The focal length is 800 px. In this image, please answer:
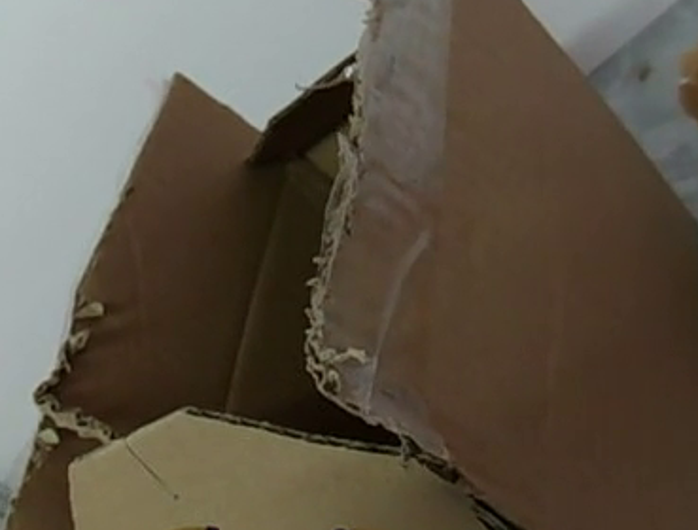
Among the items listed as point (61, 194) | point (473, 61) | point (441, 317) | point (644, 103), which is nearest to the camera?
point (441, 317)

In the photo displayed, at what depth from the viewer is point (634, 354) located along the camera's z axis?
218 mm

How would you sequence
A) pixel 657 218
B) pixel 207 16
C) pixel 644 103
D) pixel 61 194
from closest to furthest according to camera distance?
1. pixel 657 218
2. pixel 644 103
3. pixel 207 16
4. pixel 61 194

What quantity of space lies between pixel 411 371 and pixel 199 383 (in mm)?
146

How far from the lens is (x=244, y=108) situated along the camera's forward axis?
1.772 feet

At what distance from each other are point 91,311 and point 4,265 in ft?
1.450

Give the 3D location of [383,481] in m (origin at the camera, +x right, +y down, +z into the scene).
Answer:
(0.007, 0.040, 0.143)

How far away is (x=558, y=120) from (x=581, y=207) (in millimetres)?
32

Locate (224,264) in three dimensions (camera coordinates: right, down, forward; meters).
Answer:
(-0.047, 0.000, 0.304)

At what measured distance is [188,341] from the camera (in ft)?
0.896

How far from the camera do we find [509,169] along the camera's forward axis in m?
0.195

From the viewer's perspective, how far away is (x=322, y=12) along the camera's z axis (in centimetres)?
49.5

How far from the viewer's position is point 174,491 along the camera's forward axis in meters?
0.161

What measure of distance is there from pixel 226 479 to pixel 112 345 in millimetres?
106

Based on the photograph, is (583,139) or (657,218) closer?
(583,139)

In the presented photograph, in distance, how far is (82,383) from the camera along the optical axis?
230 millimetres

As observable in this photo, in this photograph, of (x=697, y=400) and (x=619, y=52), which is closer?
(x=697, y=400)

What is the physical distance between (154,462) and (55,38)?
0.427 m

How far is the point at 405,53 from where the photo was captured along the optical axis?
17.6 cm

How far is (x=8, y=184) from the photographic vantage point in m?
0.583

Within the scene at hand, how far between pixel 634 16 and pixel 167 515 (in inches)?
17.93

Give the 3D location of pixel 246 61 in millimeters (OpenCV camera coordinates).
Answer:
(-67, -134, 518)

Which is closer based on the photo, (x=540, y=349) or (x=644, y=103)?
(x=540, y=349)
